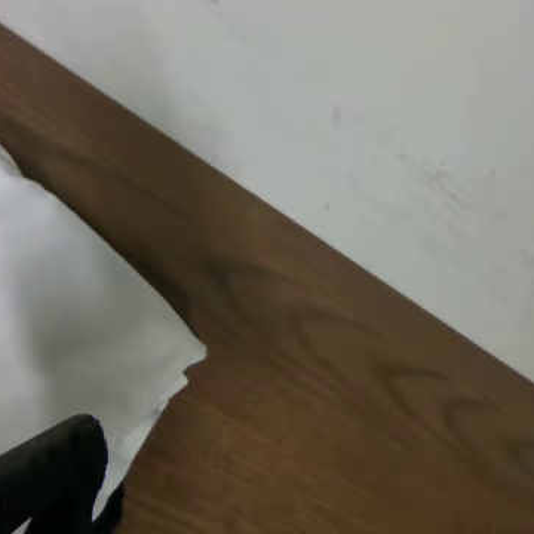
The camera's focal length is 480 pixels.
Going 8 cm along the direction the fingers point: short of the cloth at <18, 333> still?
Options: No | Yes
Yes
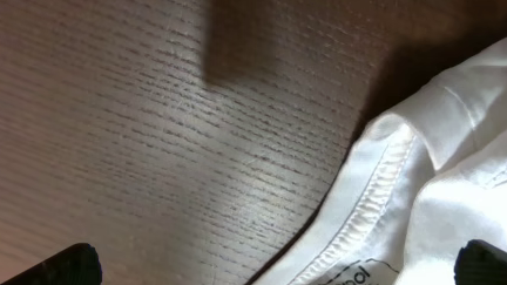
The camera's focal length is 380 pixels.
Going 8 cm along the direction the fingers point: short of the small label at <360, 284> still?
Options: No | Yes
No
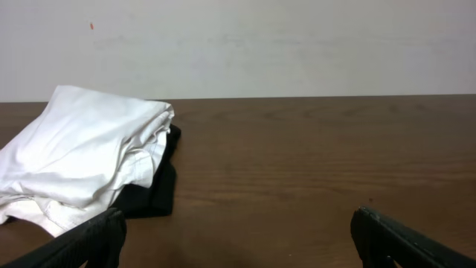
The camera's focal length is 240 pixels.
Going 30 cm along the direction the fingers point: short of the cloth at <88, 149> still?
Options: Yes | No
No
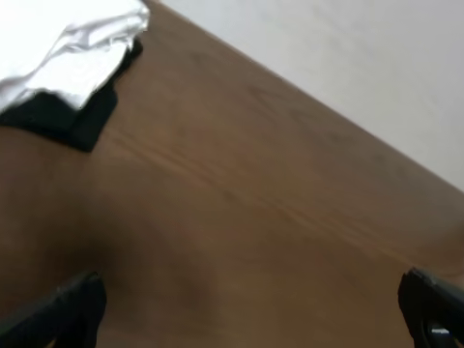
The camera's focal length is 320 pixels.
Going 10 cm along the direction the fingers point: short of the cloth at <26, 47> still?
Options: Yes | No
Yes
